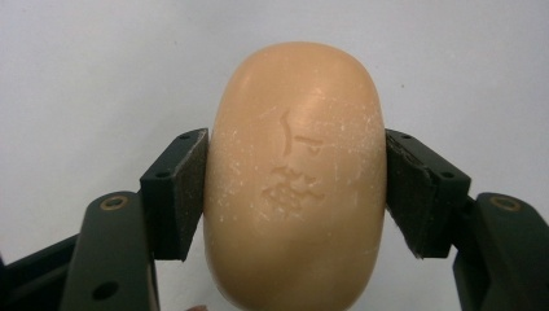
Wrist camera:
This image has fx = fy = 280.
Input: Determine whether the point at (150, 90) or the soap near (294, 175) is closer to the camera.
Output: The soap near (294, 175).
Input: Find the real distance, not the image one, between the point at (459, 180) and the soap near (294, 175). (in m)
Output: 0.041 m.
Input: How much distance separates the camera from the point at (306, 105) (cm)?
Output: 7.7 cm.
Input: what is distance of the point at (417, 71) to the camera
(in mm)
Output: 176 mm.
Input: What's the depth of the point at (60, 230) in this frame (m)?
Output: 0.155 m.
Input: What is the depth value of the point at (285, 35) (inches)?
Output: 7.1 in.
